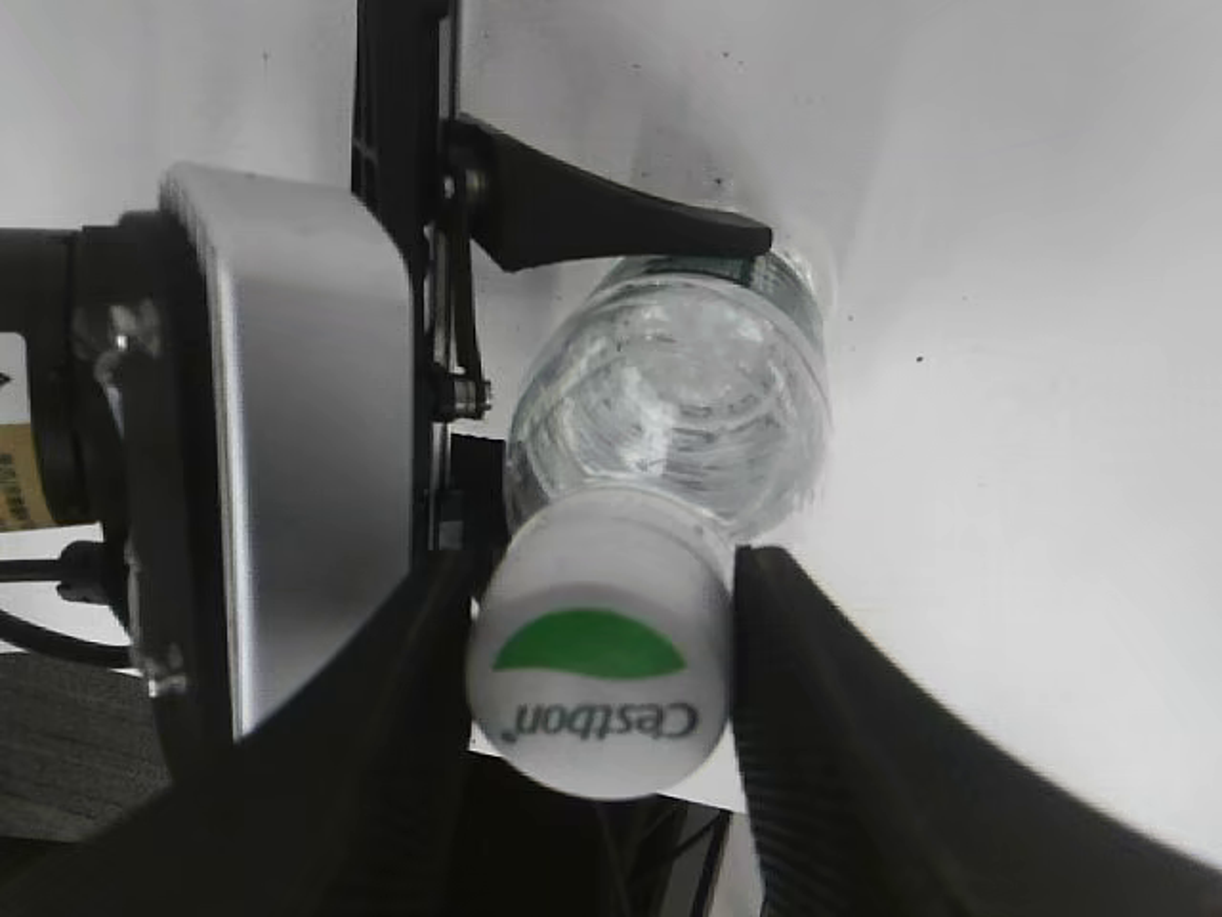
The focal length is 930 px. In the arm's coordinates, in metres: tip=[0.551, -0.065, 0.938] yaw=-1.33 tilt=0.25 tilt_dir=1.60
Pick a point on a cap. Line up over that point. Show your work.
Cap: at (598, 661)
Spot straight below the gripper: (606, 620)
Gap right in the image ≈ 0.003 m
Gap up in the image ≈ 0.004 m
Image right, in the arm's axes = (cos(yaw), sin(yaw)) = (cos(-1.33), sin(-1.33)) = (0.238, -0.971)
Image up, in the arm's axes = (-sin(yaw), cos(yaw)) = (0.971, 0.238)
Move = gap right × image right + gap up × image up = 0.003 × (0.238, -0.971) + 0.004 × (0.971, 0.238) = (0.005, -0.002) m
Goal = tip + move = (0.551, -0.065) + (0.005, -0.002) = (0.556, -0.067) m
Distance to move = √(0.005² + (-0.002)²) = 0.005 m
Lined up before moving (within 0.02 m)? 0.005 < 0.02, so yes
